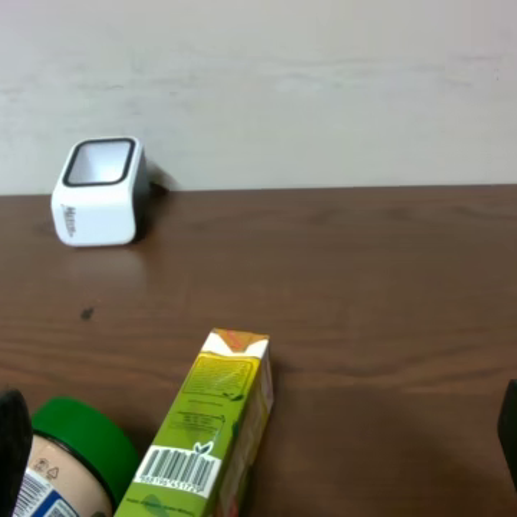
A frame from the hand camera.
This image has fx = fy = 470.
Q1. Based on this wrist cam shot, is the green packet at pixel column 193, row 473 left of where the TCP is now?
(a) No (b) Yes
A1. (b)

Q2. Along the line the hand is pointing, how far ahead of the fingertips does the green packet lie?
(a) 3 centimetres (b) 7 centimetres
A2. (b)

Q3. Using the camera on the wrist, should the hand be nudged up or down to point right at the green packet?
(a) down (b) up
A3. (a)

